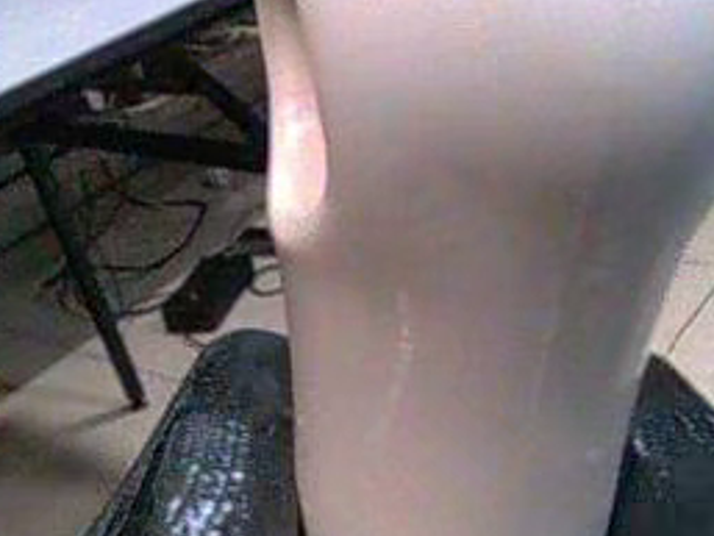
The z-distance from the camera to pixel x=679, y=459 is 7.2 cm.
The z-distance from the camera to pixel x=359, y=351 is 6.1 cm.
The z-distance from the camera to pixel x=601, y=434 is 6.4 cm.
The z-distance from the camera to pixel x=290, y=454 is 6.9 cm.
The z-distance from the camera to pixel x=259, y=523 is 6.3 cm.
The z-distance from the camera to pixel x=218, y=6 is 92.3 cm.
